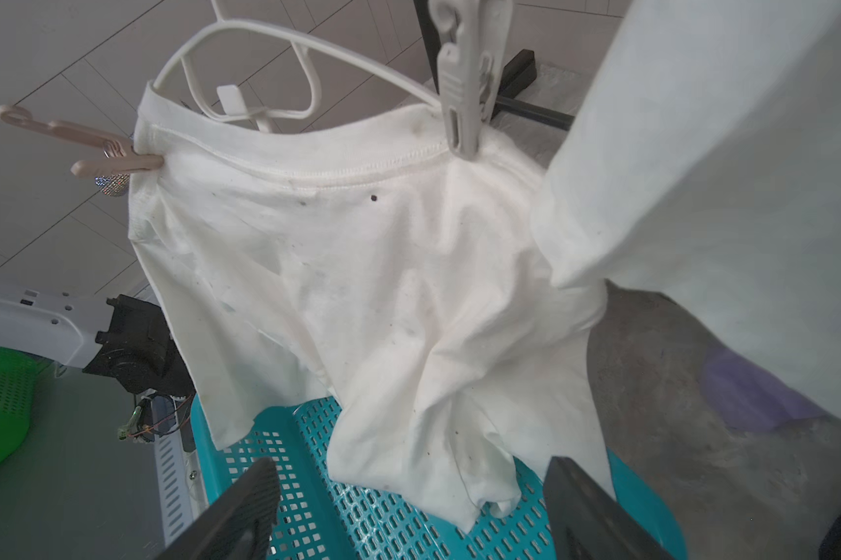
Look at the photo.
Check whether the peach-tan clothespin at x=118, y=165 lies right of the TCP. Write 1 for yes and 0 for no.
0
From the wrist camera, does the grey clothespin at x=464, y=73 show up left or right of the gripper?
right
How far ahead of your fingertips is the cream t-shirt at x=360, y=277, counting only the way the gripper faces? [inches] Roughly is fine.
6in
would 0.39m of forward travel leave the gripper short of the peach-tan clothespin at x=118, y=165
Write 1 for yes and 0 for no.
0
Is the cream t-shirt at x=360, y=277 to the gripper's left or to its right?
left
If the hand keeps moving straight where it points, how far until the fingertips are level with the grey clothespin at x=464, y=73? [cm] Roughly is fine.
8cm
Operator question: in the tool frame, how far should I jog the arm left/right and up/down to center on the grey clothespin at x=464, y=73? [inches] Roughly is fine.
1in right, then 4in up
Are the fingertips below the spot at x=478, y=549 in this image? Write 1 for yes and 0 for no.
0
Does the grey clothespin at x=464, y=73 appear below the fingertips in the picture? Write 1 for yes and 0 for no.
0
